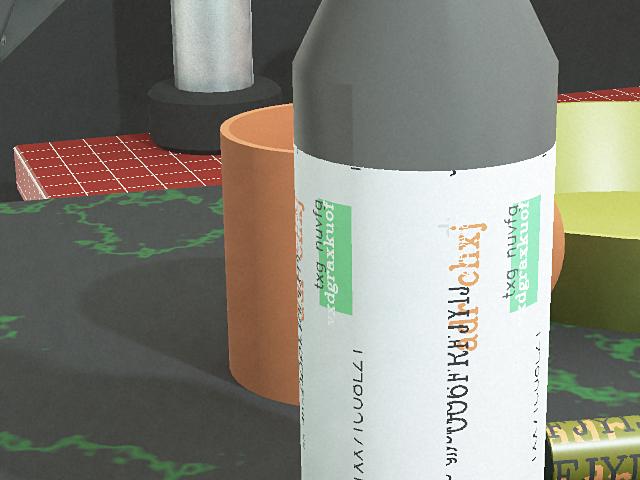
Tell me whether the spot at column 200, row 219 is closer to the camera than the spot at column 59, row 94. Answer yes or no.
Yes.
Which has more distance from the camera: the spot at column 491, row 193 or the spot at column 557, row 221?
That's the spot at column 557, row 221.
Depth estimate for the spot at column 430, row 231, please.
About 31.0 centimetres from the camera.
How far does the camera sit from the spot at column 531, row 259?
About 32.3 centimetres from the camera.
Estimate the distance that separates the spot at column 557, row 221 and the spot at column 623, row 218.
Roughly 19.9 centimetres.
